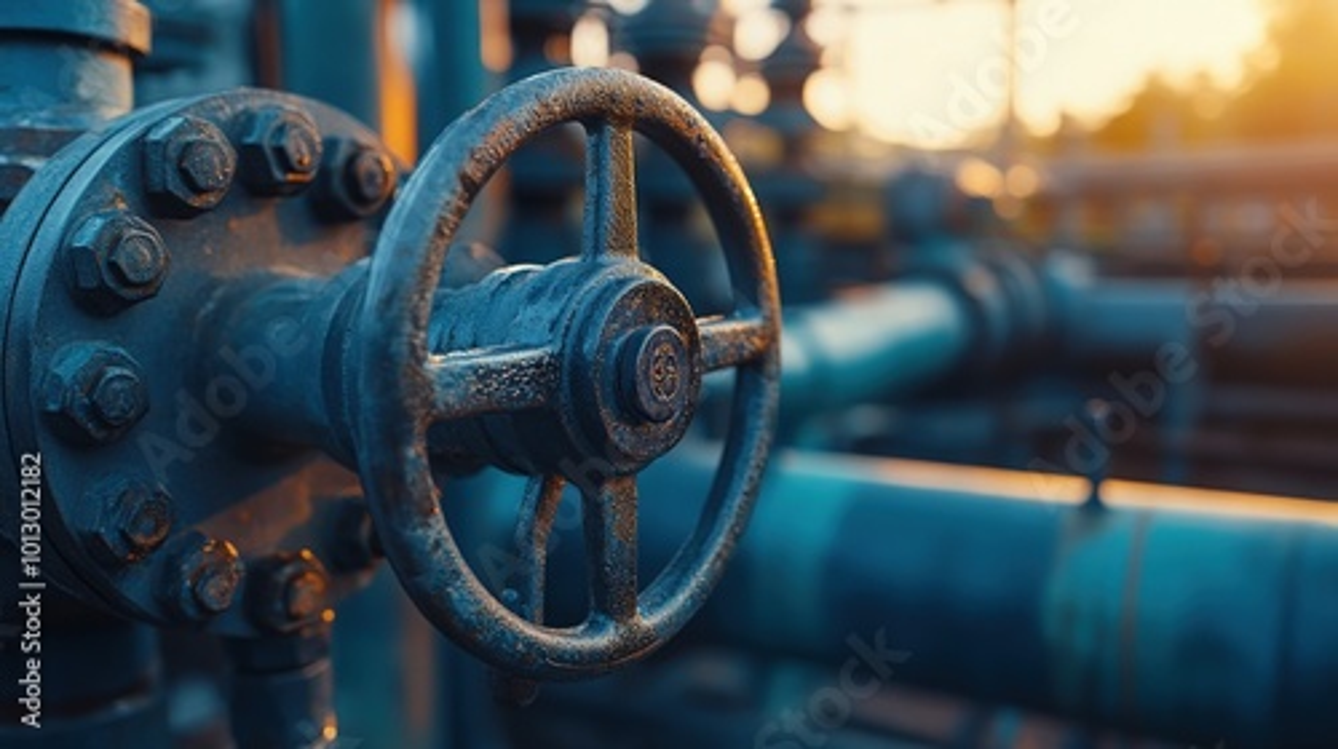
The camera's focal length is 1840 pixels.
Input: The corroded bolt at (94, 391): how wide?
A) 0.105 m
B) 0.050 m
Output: B) 0.050 m
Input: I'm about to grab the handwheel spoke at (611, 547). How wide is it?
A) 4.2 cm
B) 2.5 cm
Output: B) 2.5 cm
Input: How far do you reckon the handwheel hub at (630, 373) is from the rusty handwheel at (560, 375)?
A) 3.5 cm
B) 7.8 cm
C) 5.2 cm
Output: A) 3.5 cm
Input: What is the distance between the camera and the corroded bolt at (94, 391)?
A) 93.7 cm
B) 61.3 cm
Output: A) 93.7 cm
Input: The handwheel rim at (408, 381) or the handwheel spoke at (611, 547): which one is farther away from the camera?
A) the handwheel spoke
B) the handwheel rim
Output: A) the handwheel spoke
